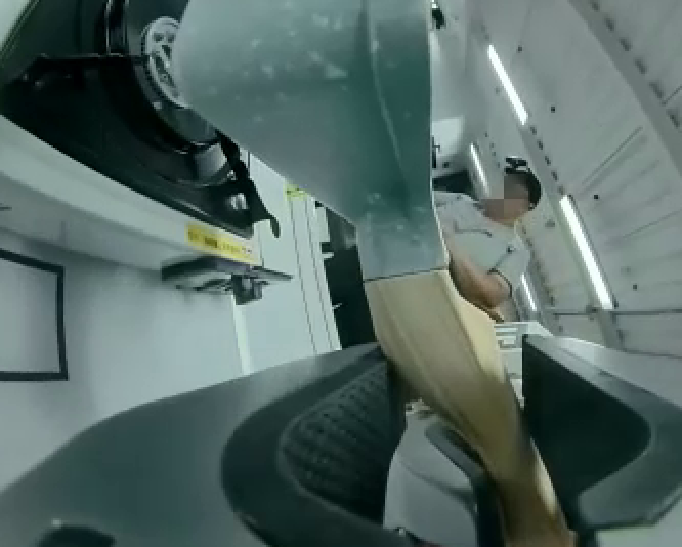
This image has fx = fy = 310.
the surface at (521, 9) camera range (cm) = 221.3
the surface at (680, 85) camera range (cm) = 91.0
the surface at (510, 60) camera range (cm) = 298.7
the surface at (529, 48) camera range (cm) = 252.0
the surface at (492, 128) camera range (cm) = 339.5
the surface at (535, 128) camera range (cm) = 320.8
